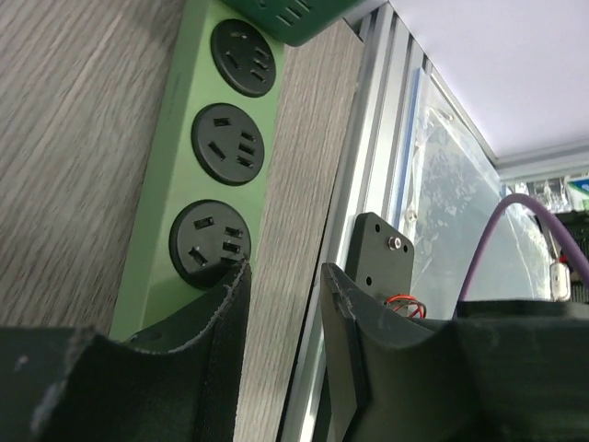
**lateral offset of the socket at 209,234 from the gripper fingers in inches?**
1.2 in left

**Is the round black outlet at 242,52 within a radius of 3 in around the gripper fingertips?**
no

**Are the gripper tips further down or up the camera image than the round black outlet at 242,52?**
down

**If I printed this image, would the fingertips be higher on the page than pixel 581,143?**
no

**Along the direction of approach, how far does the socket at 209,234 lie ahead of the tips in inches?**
0.3 in

